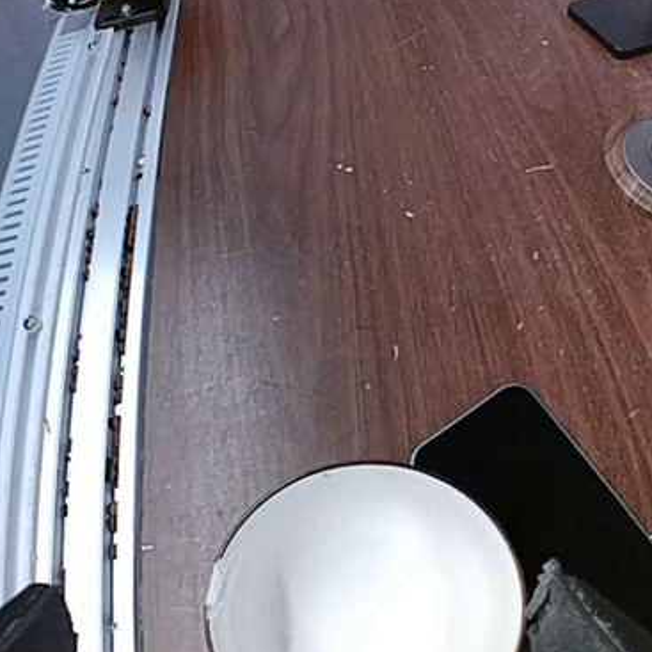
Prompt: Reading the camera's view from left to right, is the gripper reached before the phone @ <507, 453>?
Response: yes

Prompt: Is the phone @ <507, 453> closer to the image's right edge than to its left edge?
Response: yes

